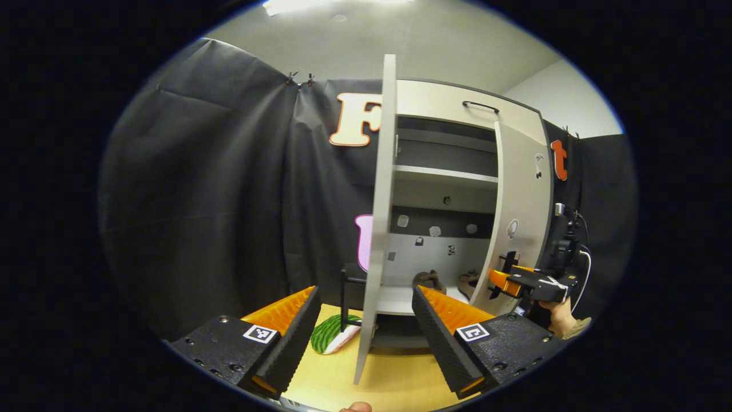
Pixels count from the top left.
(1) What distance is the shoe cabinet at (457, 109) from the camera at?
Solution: I'd say 36 cm.
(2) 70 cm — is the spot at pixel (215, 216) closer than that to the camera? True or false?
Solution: true
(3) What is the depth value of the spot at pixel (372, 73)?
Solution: Roughly 66 cm from the viewpoint.
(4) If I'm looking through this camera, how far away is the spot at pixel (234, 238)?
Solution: I'd say 45 cm.
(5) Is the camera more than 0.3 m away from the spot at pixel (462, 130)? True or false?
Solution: true
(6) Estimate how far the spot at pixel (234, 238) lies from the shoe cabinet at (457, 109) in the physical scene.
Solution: Around 76 cm, point to point.
